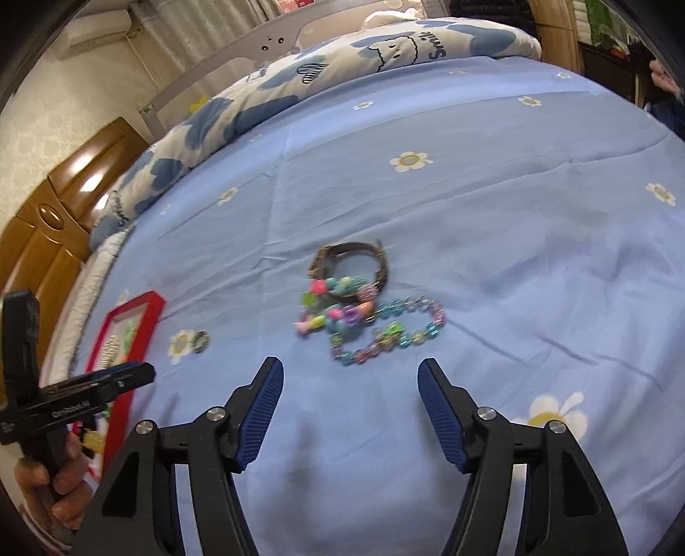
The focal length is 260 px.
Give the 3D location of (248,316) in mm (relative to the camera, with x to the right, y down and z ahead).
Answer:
(-92, 21, 231)

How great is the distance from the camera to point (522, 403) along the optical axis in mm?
108

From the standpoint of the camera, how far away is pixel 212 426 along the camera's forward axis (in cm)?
6.6

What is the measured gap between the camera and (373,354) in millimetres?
165

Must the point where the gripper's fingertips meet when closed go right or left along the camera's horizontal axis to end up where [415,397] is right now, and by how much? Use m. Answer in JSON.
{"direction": "right", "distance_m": 0.037}

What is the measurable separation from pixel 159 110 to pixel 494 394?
2.028 metres

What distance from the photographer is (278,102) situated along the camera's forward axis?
62.4 cm

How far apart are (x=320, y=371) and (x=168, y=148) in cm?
97.6

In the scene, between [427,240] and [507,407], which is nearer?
[507,407]

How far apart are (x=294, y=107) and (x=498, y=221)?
2.348 ft

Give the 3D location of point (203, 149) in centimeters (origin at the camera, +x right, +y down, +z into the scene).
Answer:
(-49.0, -48.5, 69.4)

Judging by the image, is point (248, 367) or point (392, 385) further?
point (248, 367)

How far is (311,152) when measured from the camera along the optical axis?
0.392 metres

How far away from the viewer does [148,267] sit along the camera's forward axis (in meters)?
0.426

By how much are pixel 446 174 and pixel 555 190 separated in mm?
117

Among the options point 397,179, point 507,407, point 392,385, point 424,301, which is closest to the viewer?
point 507,407

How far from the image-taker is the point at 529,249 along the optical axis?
0.161 meters

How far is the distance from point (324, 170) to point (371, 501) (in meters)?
0.367

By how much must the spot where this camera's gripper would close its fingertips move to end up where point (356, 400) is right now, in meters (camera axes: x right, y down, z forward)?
(0.004, 0.028, 0.022)

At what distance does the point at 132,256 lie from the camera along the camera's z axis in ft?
1.711

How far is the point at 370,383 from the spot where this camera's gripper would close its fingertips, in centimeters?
3.4

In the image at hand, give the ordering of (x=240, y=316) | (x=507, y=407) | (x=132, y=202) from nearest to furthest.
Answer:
(x=507, y=407) → (x=240, y=316) → (x=132, y=202)

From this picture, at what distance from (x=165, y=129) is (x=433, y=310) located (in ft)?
6.424

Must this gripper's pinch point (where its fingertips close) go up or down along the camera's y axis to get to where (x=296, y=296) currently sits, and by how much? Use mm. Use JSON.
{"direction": "up", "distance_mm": 34}

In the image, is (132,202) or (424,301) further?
(132,202)

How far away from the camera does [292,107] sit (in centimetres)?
63.5

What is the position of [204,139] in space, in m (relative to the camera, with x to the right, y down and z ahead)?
(-0.482, -0.516, 0.674)
